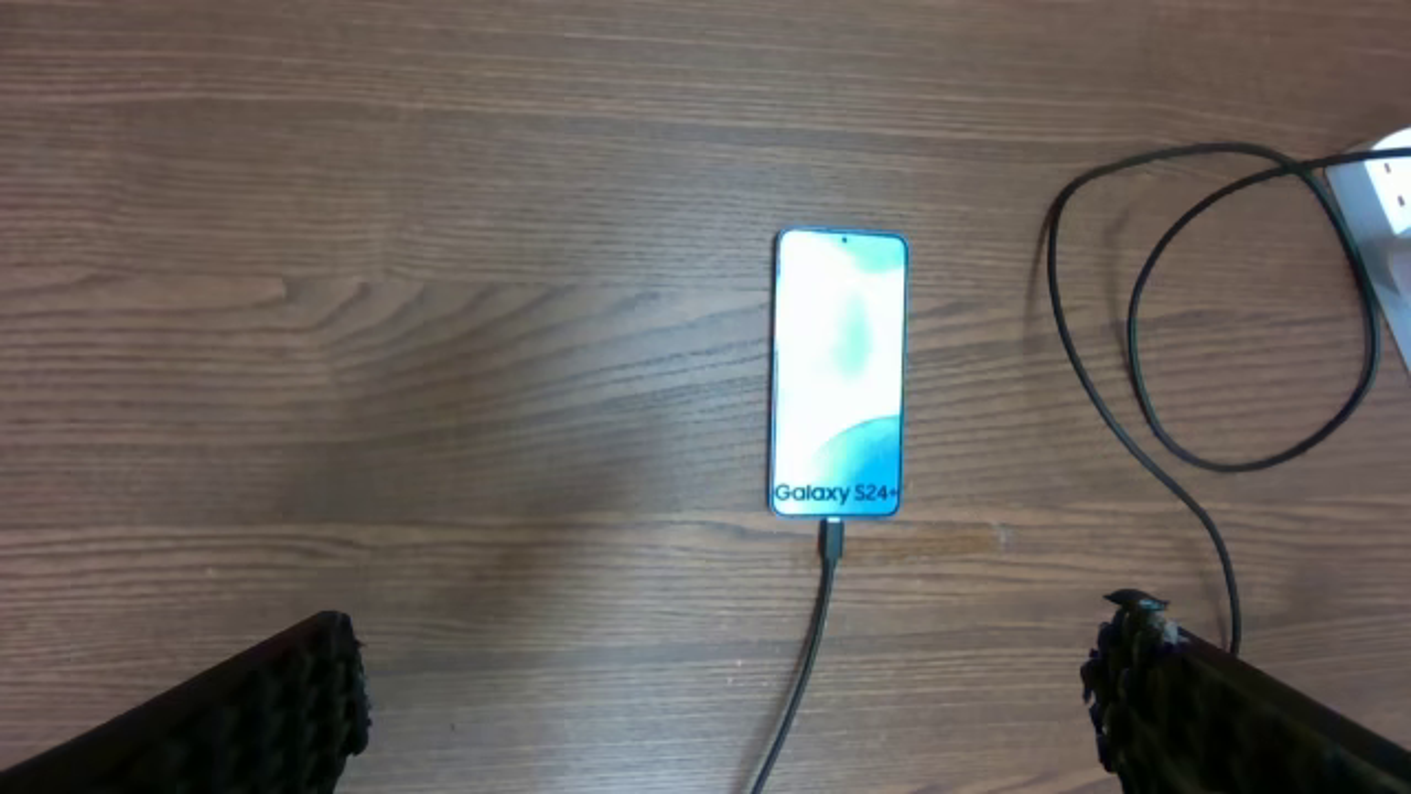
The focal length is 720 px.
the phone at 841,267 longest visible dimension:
15.6 cm.
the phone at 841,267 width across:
7.4 cm.
